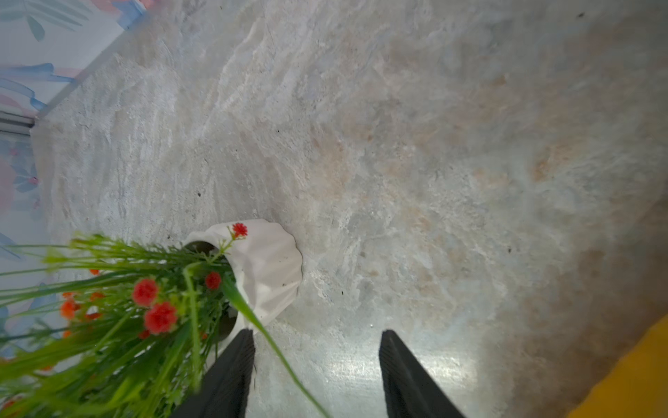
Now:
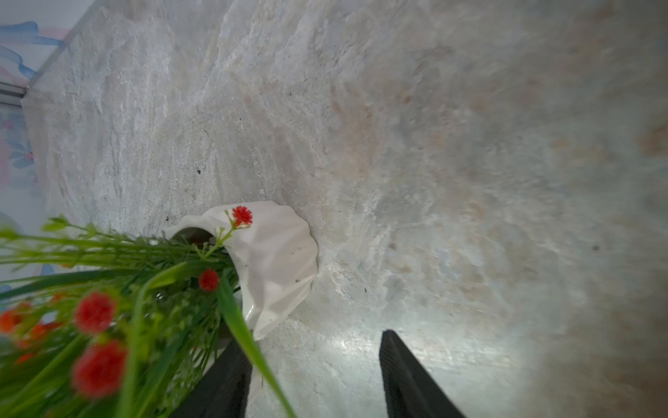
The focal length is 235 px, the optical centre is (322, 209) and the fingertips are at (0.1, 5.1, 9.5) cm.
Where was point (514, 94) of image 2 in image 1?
[445, 135]
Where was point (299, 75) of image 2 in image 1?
[285, 116]
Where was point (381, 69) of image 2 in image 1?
[349, 114]
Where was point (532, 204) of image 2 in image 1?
[463, 218]
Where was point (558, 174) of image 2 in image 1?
[480, 194]
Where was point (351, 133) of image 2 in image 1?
[327, 163]
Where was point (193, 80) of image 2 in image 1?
[195, 117]
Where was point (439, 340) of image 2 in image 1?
[403, 332]
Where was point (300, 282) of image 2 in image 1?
[286, 286]
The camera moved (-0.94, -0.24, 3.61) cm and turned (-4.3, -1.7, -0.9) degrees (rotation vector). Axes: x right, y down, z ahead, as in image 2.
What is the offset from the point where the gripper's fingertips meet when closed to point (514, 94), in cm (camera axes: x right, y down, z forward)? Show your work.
Same point in image 1: (445, 135)
Lens distortion: small
With the camera's turn undone = (445, 135) rotated by (4.3, 1.7, 0.9) degrees = (459, 116)
Disparity in x = 459 − 514 = -55 px
Pixels from centre = 459 − 322 = 137 px
Depth = (focal length × move right − pixels from centre × move ahead) ÷ disparity = (235 × (-0.94) − 137 × 3.61) ÷ (-55) = (-220.9 − 494.57) ÷ (-55) = -715.47 ÷ (-55) = 13.0 cm
Right of the camera ≈ 10.7 cm
Down from the camera ≈ -5.9 cm
Offset = (right, down, depth) − fingertips = (10.7, -5.9, 13.0) − (0.1, 5.1, 9.5) = (10.6, -11.0, 3.5) cm
If I closed now, would that point be between the fingertips? no
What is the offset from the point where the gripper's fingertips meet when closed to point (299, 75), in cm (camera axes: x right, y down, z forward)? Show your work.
Same point in image 1: (285, 116)
Lens distortion: small
With the camera's turn undone = (285, 116) rotated by (4.3, 1.7, 0.9) degrees = (293, 95)
Disparity in y = 95 − 75 = 20 px
Pixels from centre = 95 − 209 = -114 px
Depth = (focal length × move down − pixels from centre × move ahead) ÷ disparity = (235 × (-0.24) − (-114) × 3.61) ÷ 20 = (-56.4 − (-411.54)) ÷ 20 = 355.14 ÷ 20 = 17.8 cm
Right of the camera ≈ -1.7 cm
Down from the camera ≈ -9.4 cm
Offset = (right, down, depth) − fingertips = (-1.7, -9.4, 17.8) − (0.1, 5.1, 9.5) = (-1.8, -14.5, 8.3) cm
If I closed now, would that point be between the fingertips? no
